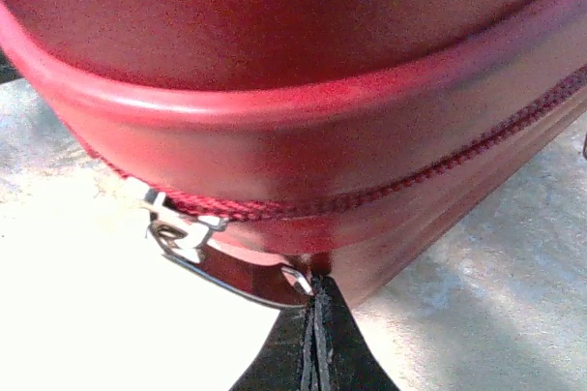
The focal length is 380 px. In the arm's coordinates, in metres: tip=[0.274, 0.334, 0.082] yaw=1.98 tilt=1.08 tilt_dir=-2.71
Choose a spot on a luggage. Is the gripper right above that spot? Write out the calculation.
Luggage: at (330, 96)
Going straight down, the gripper lands at: (315, 298)
Gap right in the picture ≈ 0.005 m
Gap up in the picture ≈ 0.007 m
Picture right, in the arm's axes = (cos(yaw), sin(yaw)) = (cos(1.98), sin(1.98)) = (-0.398, 0.917)
Picture up, in the arm's axes = (-sin(yaw), cos(yaw)) = (-0.917, -0.398)
Move = gap right · picture right + gap up · picture up = 0.005 · (-0.398, 0.917) + 0.007 · (-0.917, -0.398) = (-0.008, 0.002) m
Target = tip + move = (0.274, 0.334) + (-0.008, 0.002) = (0.266, 0.336) m
Distance to move = √((-0.008)² + 0.002²) = 0.008 m
Lined up (within 0.02 m)? 0.008 < 0.02, so yes
